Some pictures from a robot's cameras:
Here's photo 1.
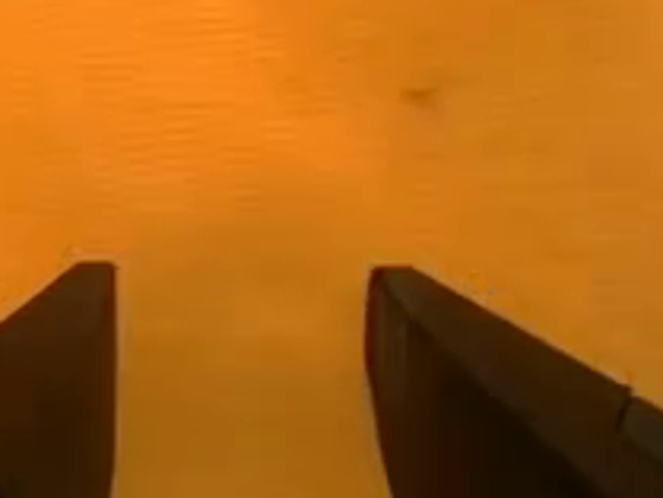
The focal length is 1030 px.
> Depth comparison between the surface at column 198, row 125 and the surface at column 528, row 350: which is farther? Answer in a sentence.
Of the pair the surface at column 198, row 125 and the surface at column 528, row 350, the one farther out is the surface at column 198, row 125.
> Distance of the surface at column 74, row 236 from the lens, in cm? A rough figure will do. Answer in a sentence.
The depth of the surface at column 74, row 236 is 12 centimeters.
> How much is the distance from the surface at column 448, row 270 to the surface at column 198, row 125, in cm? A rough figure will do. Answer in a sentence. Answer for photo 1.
The distance from the surface at column 448, row 270 to the surface at column 198, row 125 is 3 centimeters.
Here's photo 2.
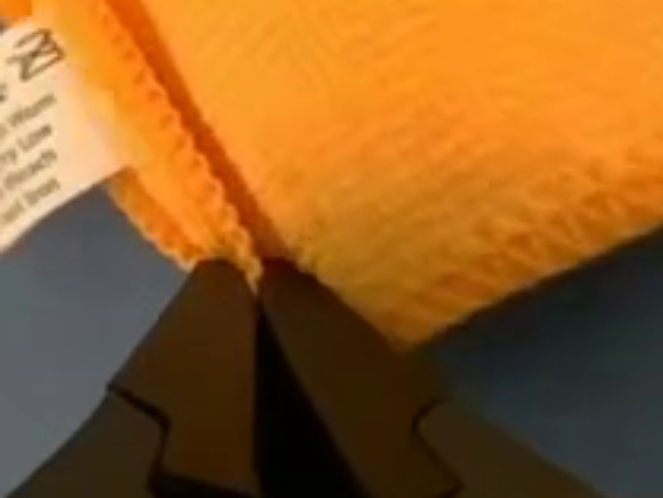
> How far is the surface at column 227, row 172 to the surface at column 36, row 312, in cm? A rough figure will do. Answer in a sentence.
A string stretched from the surface at column 227, row 172 to the surface at column 36, row 312 would measure 4 centimeters.
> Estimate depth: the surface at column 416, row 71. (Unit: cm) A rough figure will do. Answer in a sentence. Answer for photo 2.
Measured from the camera, the surface at column 416, row 71 is 10 centimeters away.
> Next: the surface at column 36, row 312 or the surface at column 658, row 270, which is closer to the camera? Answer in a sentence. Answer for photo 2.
In the comparison between the surface at column 36, row 312 and the surface at column 658, row 270, the closer to the camera is the surface at column 658, row 270.
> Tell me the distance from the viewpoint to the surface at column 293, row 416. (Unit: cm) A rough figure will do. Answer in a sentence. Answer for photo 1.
The estimated depth of the surface at column 293, row 416 from the camera is 12 centimeters.
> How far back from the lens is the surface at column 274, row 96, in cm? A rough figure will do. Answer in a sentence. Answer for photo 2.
The surface at column 274, row 96 appears at a camera distance of 11 centimeters.
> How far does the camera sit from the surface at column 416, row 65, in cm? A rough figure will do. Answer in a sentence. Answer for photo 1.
The depth of the surface at column 416, row 65 is 13 centimeters.
